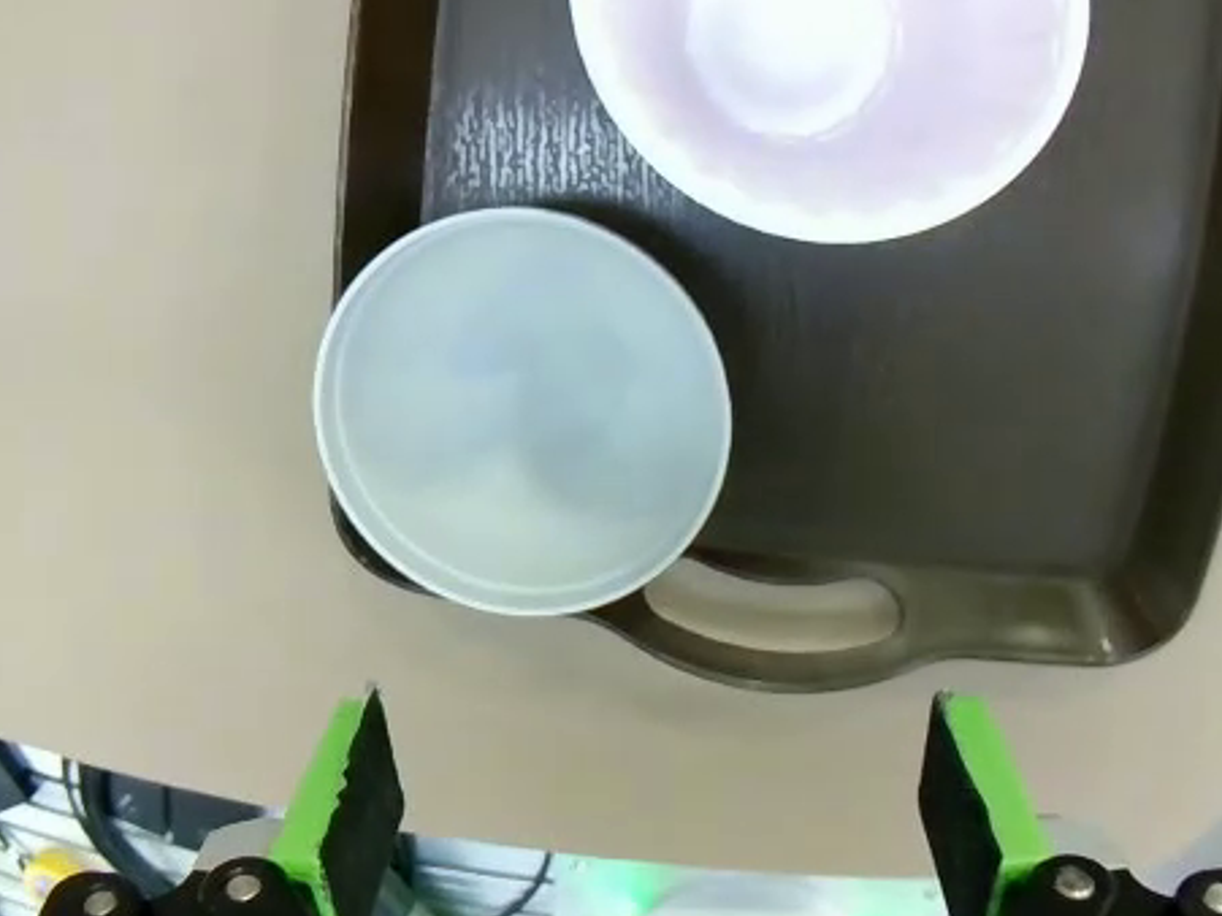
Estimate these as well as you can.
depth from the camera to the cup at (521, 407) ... 31 cm
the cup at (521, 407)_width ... 12 cm
